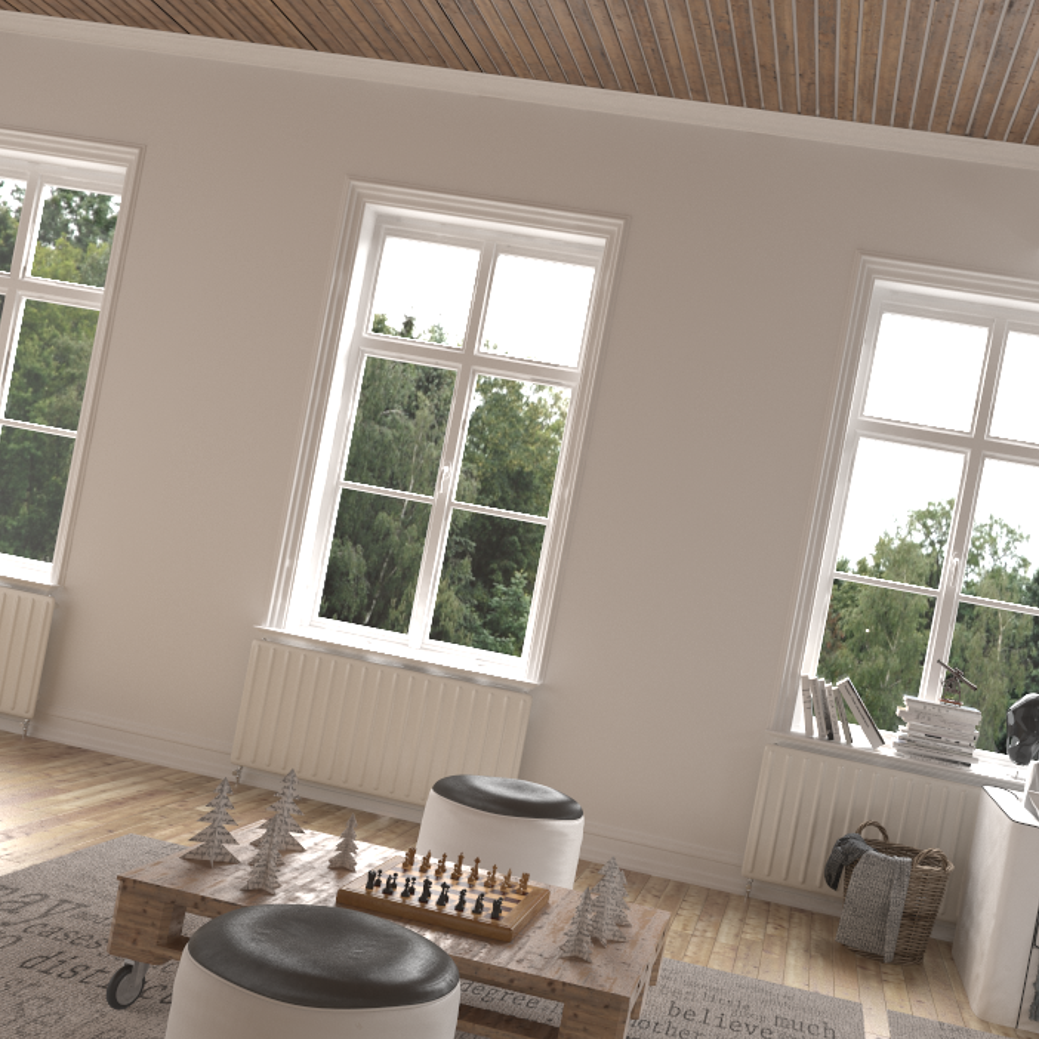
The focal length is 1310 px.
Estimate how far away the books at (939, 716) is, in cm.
519.6
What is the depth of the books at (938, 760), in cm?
519.0
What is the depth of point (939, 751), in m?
5.186
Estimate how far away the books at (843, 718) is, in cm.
525.3
